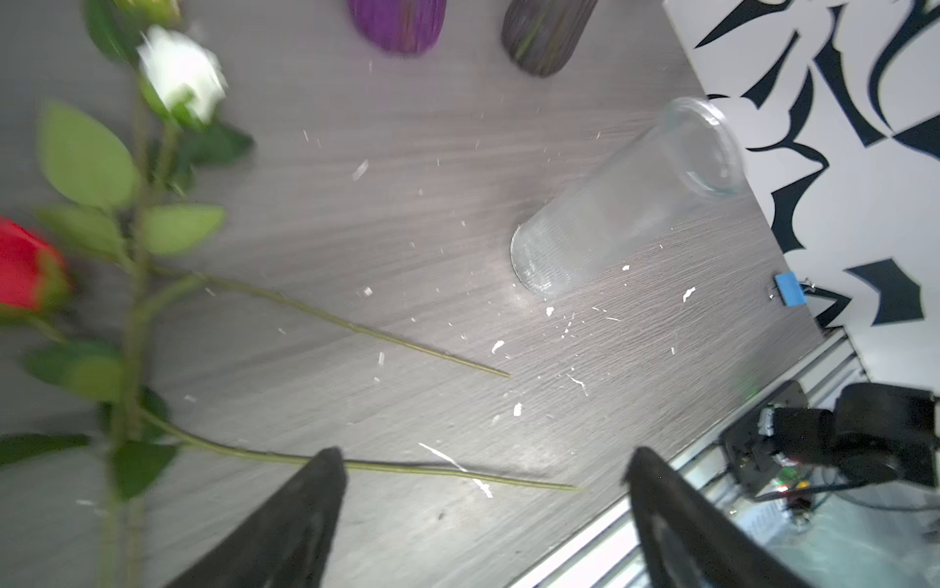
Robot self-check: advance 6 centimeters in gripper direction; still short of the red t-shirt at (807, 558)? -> Red t-shirt not found.
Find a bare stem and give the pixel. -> (396, 468)
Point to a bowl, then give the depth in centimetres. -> Not found.
